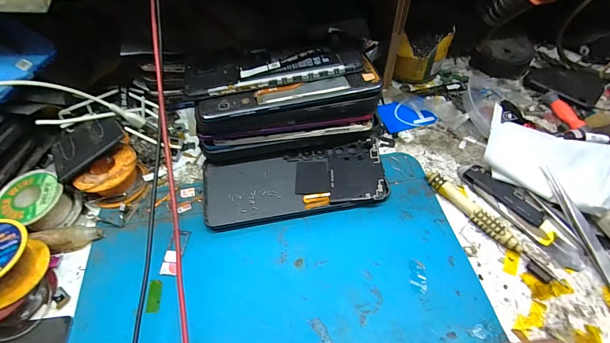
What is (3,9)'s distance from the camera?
0.771 feet

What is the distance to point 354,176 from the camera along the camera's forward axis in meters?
0.297

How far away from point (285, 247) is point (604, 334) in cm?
23.1

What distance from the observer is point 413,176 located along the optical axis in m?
0.310

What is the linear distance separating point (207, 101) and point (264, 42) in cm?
9.7

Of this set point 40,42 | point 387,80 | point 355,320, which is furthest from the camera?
point 387,80

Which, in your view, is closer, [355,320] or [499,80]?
[355,320]

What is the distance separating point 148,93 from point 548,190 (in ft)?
1.301

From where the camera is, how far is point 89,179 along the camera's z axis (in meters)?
0.279

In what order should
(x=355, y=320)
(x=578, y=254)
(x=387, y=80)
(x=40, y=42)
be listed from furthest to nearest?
(x=387, y=80) → (x=40, y=42) → (x=578, y=254) → (x=355, y=320)

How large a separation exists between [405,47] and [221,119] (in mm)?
224

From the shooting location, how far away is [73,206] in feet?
0.967

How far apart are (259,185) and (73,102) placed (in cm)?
20.2

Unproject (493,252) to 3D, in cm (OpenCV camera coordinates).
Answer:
(15.1, 6.5, 26.4)

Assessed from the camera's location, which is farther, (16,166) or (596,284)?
(16,166)

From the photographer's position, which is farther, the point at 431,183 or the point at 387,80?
the point at 387,80

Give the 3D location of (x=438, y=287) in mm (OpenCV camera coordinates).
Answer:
(100, 87, 247)

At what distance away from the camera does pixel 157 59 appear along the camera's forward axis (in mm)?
243

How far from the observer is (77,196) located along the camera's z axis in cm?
29.8

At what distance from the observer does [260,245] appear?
0.272m

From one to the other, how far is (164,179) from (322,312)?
18.9 cm

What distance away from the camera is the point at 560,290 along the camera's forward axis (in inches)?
9.60

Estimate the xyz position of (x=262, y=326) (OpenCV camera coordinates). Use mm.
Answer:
(-30, 110, 234)
